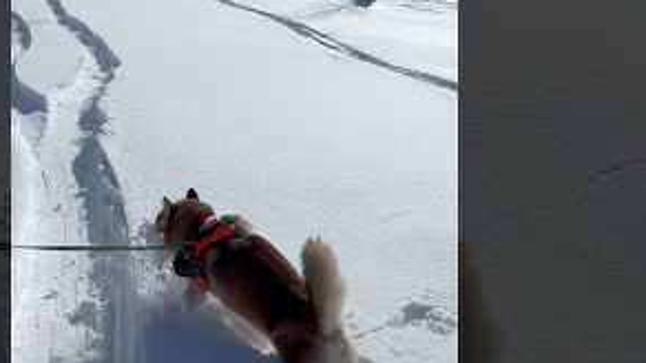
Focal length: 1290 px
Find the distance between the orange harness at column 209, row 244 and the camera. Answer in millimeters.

Approx. 3978 millimeters.

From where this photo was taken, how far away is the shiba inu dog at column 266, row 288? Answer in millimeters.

Approx. 3788 millimeters.

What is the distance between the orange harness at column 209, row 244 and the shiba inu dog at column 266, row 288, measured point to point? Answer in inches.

Approx. 11.4 inches.

